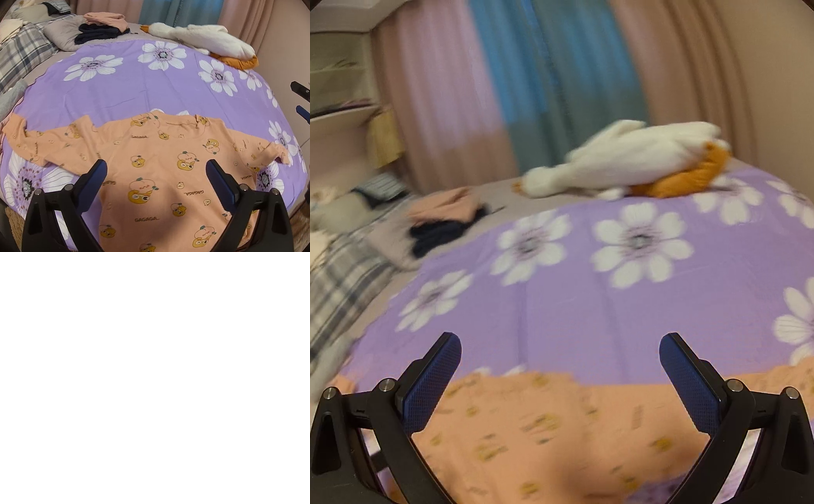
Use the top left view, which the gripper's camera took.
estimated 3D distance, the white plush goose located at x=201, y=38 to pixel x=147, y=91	540 mm.
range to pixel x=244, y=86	572 mm.
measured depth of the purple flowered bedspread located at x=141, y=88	383 mm.
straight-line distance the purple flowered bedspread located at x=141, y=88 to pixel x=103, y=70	186 mm.
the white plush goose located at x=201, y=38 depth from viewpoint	580 mm.
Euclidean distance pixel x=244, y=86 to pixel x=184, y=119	555 mm.
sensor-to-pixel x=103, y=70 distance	423 mm.
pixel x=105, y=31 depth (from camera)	512 mm.
